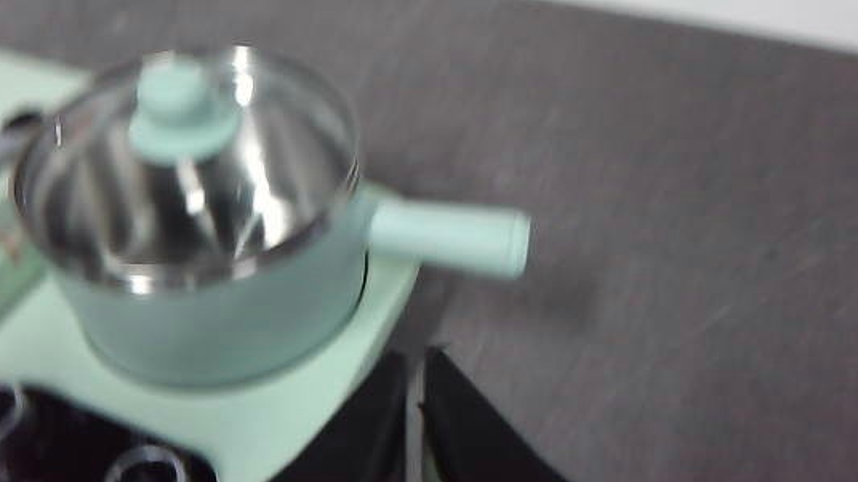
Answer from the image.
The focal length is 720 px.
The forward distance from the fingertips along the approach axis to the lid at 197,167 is 22.6 cm.
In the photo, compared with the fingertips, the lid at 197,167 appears higher.
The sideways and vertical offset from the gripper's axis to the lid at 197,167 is 10.3 cm to the left and 3.8 cm down.
